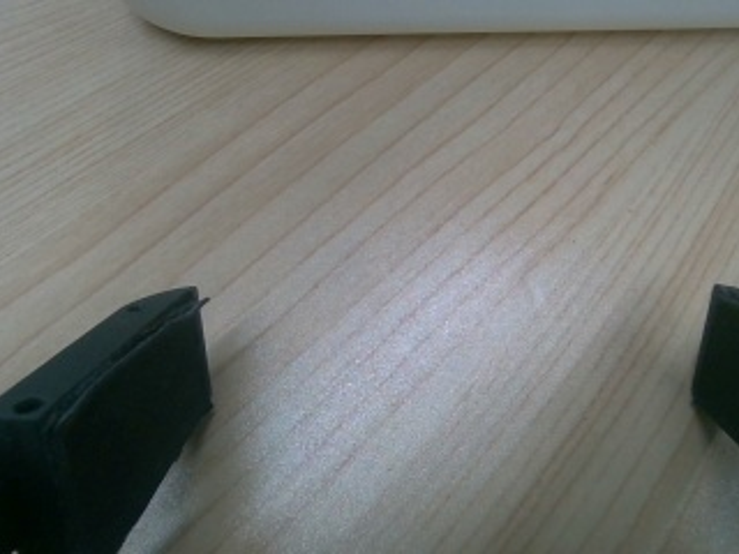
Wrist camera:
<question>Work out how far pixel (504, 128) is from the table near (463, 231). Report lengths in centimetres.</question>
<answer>3.3</answer>
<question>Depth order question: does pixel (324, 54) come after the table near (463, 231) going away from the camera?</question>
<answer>Yes.</answer>
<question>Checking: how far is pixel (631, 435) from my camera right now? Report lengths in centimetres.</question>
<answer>9.2</answer>
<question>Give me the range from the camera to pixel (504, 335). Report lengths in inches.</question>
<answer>4.0</answer>
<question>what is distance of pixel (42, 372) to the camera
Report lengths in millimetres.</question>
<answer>61</answer>
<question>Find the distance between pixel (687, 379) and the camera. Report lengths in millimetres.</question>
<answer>96</answer>
